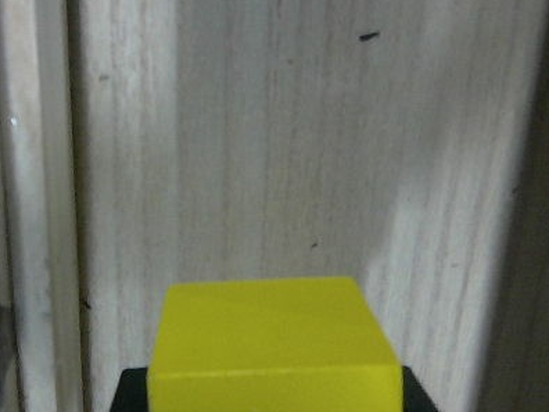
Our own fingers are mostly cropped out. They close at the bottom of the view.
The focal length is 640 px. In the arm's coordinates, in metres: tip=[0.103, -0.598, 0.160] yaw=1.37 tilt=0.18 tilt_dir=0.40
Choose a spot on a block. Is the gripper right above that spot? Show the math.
Block: pixel (275, 391)
Going straight down, the gripper lands at: (265, 401)
Error right in the picture ≈ -0.004 m
Error up in the picture ≈ 0.023 m
Picture right, in the arm's axes = (cos(yaw), sin(yaw)) = (cos(1.37), sin(1.37)) = (0.199, 0.980)
Picture up, in the arm's axes = (-sin(yaw), cos(yaw)) = (-0.980, 0.199)
Move = error right × picture right + error up × picture up = -0.004 × (0.199, 0.980) + 0.023 × (-0.980, 0.199) = (-0.023, 0.001) m
Goal = tip + move = (0.103, -0.598) + (-0.023, 0.001) = (0.080, -0.597) m
Length of the move = √((-0.023)² + 0.001²) = 0.023 m
Lined up (within 0.02 m)? 0.023 ≥ 0.02, so no
